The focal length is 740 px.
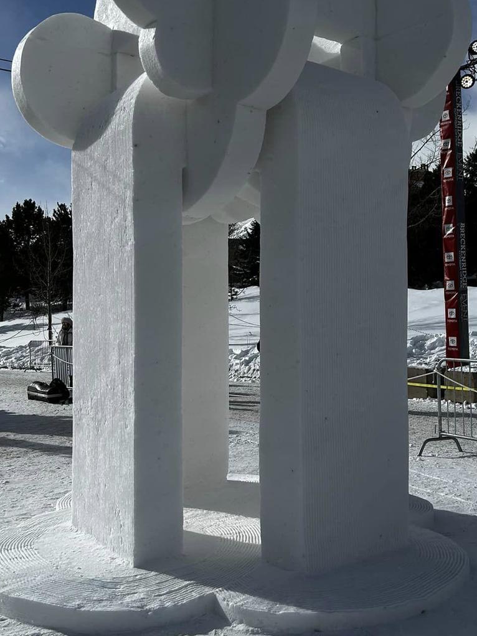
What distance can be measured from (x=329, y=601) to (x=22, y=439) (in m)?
7.64

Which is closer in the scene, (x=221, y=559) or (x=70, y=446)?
(x=221, y=559)

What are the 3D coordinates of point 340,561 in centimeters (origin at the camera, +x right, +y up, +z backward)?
(60, -144, -438)

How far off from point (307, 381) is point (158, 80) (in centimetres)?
191

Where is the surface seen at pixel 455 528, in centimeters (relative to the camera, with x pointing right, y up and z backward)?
(167, -163, -571)

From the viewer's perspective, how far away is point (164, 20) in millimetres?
4194

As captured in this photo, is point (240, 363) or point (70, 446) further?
point (240, 363)

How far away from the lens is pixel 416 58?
4843 mm

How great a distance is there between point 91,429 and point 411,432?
6603 mm

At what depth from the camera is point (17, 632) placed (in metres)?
3.77

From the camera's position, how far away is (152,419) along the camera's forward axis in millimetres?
4352

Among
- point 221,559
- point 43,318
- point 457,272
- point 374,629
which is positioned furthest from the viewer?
point 43,318

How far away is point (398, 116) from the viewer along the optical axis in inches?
186

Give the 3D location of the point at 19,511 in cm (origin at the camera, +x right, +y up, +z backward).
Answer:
(-189, -167, -643)

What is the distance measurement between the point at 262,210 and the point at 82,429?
1.93m

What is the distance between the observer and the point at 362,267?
14.8 ft

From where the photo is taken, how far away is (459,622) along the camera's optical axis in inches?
151

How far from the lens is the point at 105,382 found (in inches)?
184

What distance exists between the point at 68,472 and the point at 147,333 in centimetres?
432

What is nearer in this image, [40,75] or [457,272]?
[40,75]

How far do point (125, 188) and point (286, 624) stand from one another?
257cm

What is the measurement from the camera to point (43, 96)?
4949mm

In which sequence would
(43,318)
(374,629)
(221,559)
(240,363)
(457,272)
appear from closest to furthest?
(374,629) < (221,559) < (457,272) < (240,363) < (43,318)
